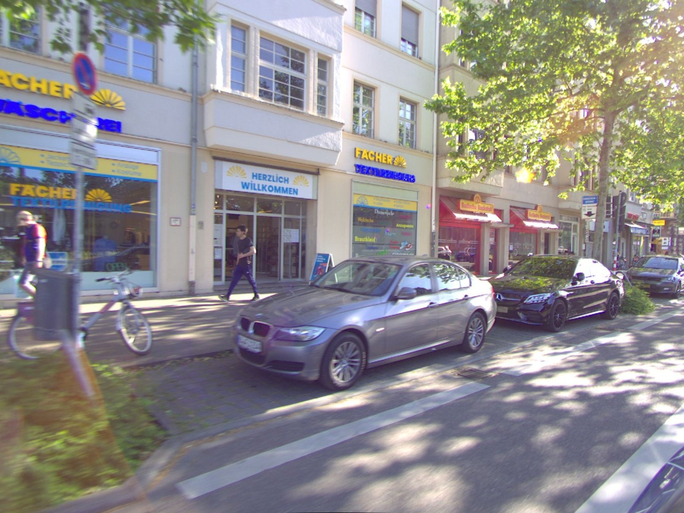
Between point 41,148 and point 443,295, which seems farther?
point 41,148

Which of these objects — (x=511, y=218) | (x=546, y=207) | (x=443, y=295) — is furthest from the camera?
(x=546, y=207)

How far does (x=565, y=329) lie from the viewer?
8.36 meters

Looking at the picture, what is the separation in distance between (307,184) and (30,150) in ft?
22.9

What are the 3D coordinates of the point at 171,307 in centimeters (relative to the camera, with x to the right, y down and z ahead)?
(-356, 103, 884)

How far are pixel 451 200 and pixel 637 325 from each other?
9614 millimetres

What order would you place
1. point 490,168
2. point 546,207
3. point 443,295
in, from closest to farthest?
point 443,295
point 490,168
point 546,207

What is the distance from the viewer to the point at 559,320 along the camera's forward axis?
8.44 metres

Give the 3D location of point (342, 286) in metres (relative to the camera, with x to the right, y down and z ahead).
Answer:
(0.00, 0.38, 5.69)

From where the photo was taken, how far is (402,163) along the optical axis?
51.9 feet

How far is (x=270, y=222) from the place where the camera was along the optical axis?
704 inches

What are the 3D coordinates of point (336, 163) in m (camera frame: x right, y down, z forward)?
(-0.18, -2.90, 13.82)

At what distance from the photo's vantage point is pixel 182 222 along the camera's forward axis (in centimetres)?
1074

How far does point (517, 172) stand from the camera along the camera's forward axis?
65.4 feet

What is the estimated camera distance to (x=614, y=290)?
33.0ft

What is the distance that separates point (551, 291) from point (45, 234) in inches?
376

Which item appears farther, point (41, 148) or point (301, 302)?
point (41, 148)

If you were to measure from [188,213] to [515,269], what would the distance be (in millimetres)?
8156

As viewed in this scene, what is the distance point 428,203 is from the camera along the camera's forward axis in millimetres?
17019

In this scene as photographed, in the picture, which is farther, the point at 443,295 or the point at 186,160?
the point at 186,160

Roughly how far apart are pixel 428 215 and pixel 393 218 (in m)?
1.99

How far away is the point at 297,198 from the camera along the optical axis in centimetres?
1400

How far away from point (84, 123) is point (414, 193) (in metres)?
13.2
